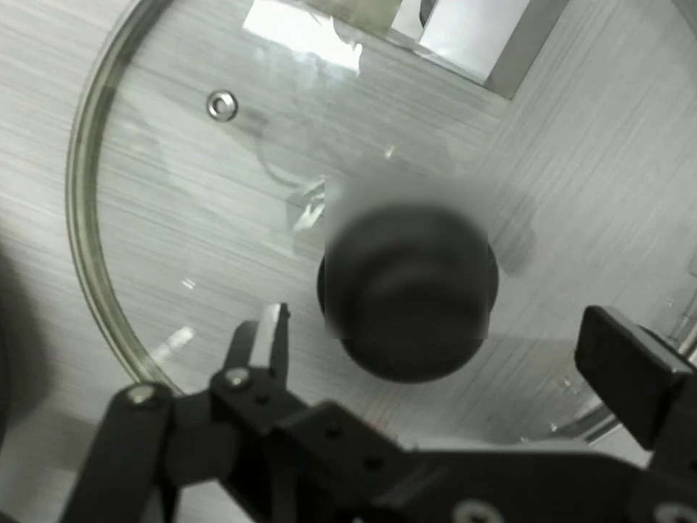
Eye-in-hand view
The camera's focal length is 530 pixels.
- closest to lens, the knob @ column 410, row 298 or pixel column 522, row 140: The knob @ column 410, row 298.
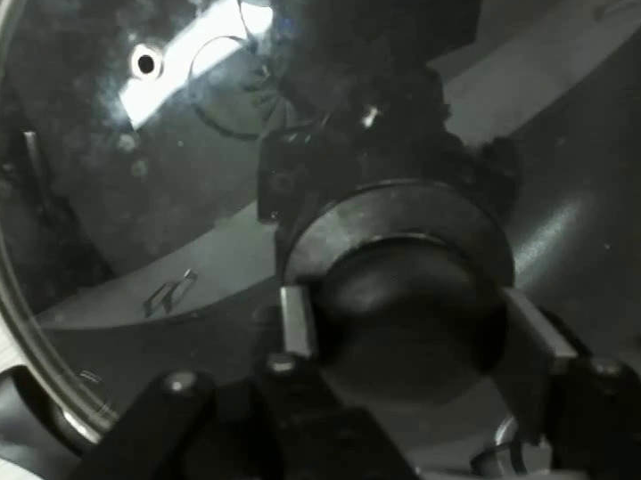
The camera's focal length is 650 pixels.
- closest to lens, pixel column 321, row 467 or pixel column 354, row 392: Pixel column 321, row 467.
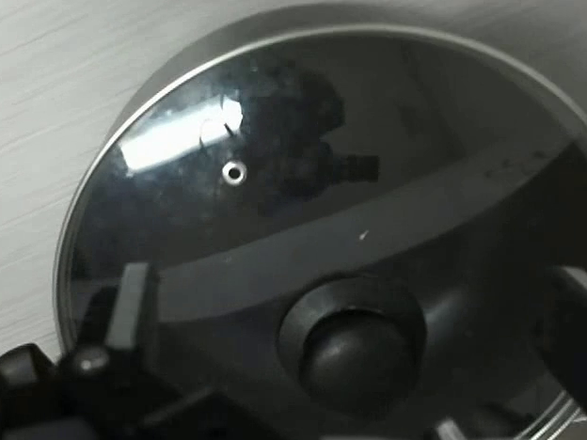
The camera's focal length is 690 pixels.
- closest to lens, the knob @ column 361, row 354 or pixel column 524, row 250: The knob @ column 361, row 354.
